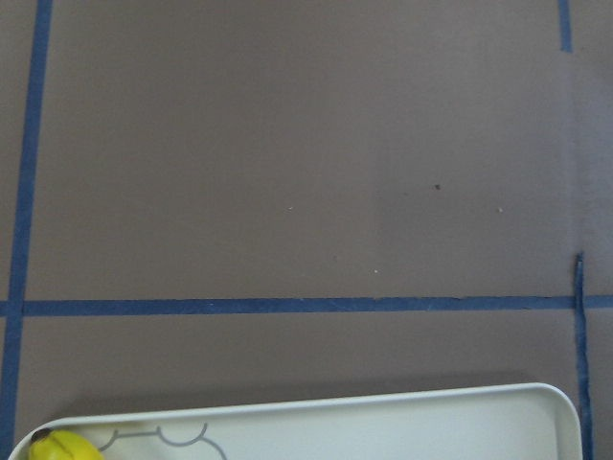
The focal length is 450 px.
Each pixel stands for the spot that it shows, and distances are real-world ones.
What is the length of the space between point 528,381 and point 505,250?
0.10 meters

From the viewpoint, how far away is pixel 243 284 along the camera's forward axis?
0.30 metres

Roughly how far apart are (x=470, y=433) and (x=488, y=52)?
11.56 inches

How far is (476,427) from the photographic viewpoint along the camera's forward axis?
319 millimetres

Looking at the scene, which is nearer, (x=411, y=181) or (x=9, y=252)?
(x=9, y=252)

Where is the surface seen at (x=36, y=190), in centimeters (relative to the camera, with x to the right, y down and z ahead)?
(-17.6, -2.8, 28.9)

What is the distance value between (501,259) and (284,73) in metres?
0.21

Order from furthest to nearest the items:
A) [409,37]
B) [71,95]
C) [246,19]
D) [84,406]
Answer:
1. [409,37]
2. [246,19]
3. [71,95]
4. [84,406]

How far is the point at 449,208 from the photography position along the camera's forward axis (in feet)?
1.11

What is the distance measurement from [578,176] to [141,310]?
13.77 inches

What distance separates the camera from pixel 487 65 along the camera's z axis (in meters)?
0.36

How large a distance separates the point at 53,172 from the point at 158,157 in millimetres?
67

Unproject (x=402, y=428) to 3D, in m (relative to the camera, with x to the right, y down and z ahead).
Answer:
(0.067, 0.136, 0.310)

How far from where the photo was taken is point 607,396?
0.34 meters

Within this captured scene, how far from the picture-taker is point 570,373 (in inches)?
13.35

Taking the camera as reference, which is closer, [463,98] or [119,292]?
[119,292]

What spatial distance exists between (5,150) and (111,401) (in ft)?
0.58

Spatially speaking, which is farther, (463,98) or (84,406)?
(463,98)

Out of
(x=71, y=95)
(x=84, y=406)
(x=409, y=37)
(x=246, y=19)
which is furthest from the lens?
(x=409, y=37)

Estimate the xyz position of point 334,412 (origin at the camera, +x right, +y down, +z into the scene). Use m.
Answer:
(0.019, 0.122, 0.303)

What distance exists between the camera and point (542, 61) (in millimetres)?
367

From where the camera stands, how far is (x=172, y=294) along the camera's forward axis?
296 millimetres

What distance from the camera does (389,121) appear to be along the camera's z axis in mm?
337
